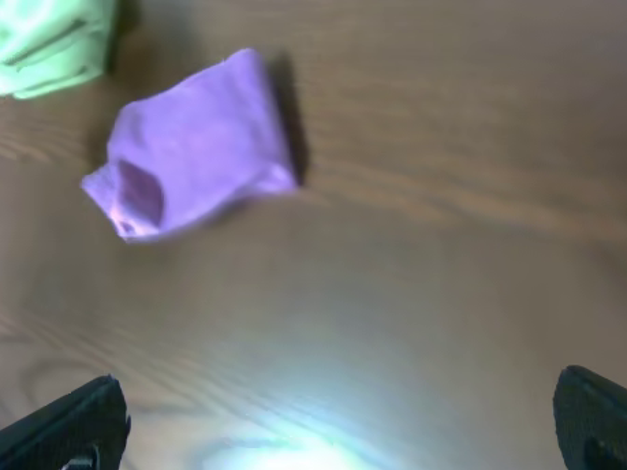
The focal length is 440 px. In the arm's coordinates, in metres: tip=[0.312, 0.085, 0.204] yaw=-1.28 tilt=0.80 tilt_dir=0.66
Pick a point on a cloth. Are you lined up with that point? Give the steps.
Cloth: pixel (198, 144)
Going straight down, the gripper lands at: (444, 391)
Error right in the image ~ -0.173 m
Error up in the image ~ 0.186 m
Image right, in the arm's axes = (cos(yaw), sin(yaw)) = (cos(-1.28), sin(-1.28)) = (0.287, -0.958)
Image up, in the arm's axes = (-sin(yaw), cos(yaw)) = (0.958, 0.287)
Move = error right * image right + error up * image up = -0.173 * (0.287, -0.958) + 0.186 * (0.958, 0.287) = (0.129, 0.219) m
New position = tip + move = (0.312, 0.085) + (0.129, 0.219) = (0.441, 0.304) m
Distance to move = sqrt(0.129**2 + 0.219**2) = 0.254 m
Lined up (within 0.02 m)? 0.254 >= 0.02, so no
